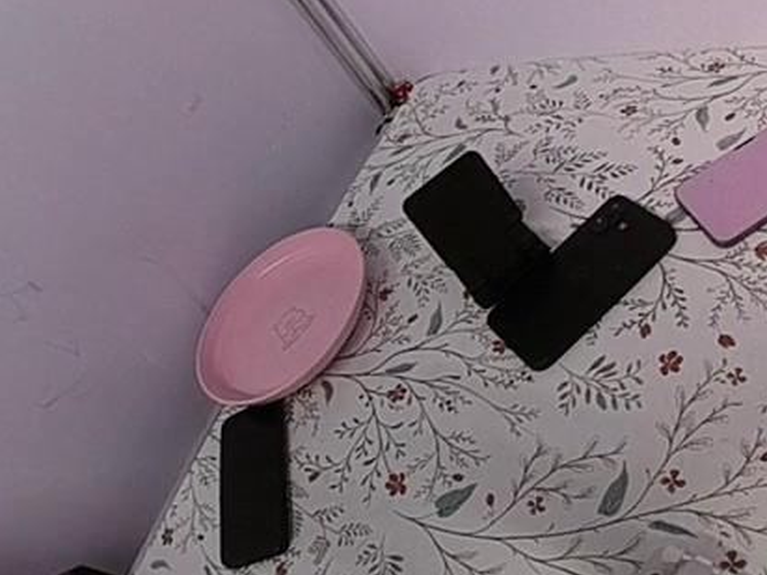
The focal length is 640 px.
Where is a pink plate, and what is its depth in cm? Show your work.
Location: (280, 322)
Endpoints: (208, 394), (356, 245)
Apparent size = sqrt((356 - 208)^2 + (394 - 245)^2) = 210 px
Physical size: about 19.6 cm
Distance from the camera = focal length * physical size / apparent size = 640 * 19.6 / 210 = 59.7 cm
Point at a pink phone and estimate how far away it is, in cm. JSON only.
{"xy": [753, 183], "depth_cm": 41.1}
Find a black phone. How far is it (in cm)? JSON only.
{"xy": [255, 499], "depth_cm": 49.6}
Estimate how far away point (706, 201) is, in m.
0.425
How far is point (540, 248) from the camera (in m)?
0.475
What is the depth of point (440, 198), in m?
0.446
